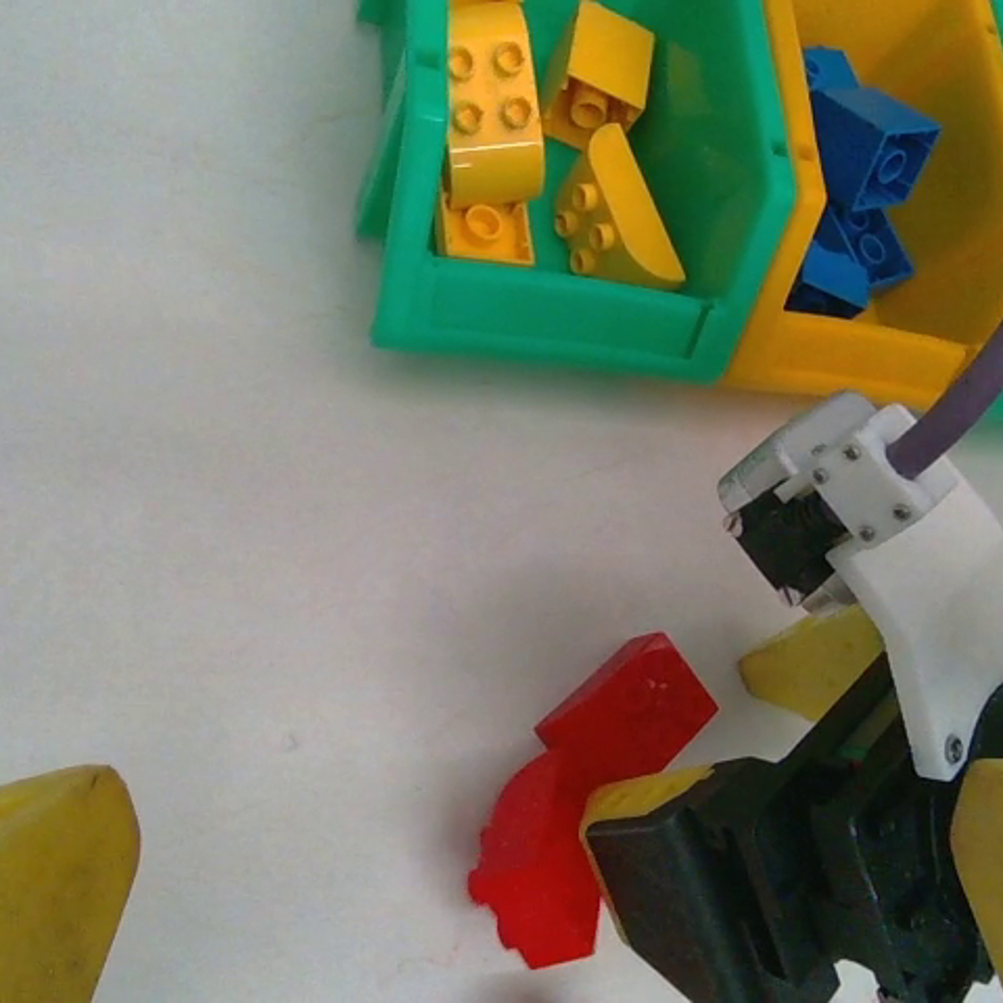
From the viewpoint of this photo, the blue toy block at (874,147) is 30.8 cm away.
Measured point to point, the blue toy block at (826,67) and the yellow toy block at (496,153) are 17.1 cm apart.
